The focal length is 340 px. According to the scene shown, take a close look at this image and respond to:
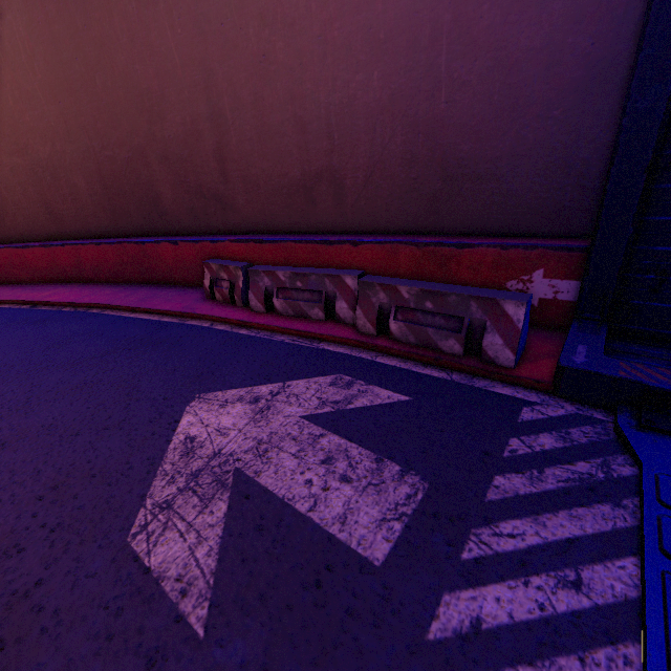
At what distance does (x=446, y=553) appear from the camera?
2.51 meters

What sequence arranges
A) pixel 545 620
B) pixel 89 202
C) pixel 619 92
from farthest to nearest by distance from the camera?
pixel 89 202 > pixel 619 92 > pixel 545 620

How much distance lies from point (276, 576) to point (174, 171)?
369 inches

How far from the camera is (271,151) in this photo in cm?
729

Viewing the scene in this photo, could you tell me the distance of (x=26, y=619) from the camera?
236 centimetres

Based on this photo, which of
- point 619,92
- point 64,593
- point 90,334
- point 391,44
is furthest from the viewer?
point 90,334

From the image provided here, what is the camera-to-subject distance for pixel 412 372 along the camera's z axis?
473cm

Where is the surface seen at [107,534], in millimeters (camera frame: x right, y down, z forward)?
(-1967, 1714, 2895)

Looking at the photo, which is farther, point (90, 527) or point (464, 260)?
point (464, 260)

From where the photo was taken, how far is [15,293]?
34.5 feet

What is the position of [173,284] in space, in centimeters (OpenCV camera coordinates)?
(-466, -146, 965)

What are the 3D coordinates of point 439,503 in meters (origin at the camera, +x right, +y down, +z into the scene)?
(0.89, 1.44, 2.87)

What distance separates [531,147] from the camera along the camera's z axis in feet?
16.3

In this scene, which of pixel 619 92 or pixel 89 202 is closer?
pixel 619 92

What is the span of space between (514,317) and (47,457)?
5.77m

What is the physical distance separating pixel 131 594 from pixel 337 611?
151 cm

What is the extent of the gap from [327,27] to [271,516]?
7.45 metres

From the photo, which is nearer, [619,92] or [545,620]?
[545,620]

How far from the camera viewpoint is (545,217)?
5.20 metres

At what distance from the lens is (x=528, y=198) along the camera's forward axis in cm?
522

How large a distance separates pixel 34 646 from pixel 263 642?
5.04 ft

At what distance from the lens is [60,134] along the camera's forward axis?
941cm

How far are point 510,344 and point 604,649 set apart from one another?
9.63 feet
